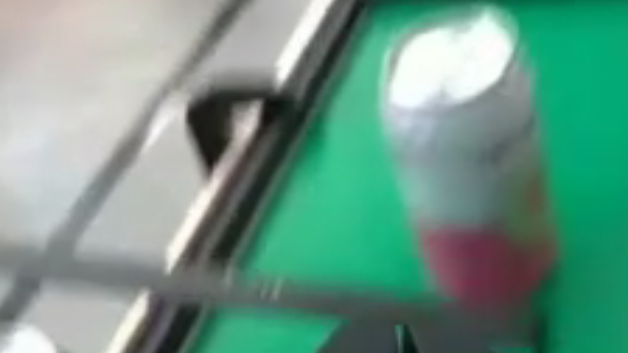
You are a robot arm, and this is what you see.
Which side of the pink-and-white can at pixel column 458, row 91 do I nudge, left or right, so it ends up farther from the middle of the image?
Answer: Left
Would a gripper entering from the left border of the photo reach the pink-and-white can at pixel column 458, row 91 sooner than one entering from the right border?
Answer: No
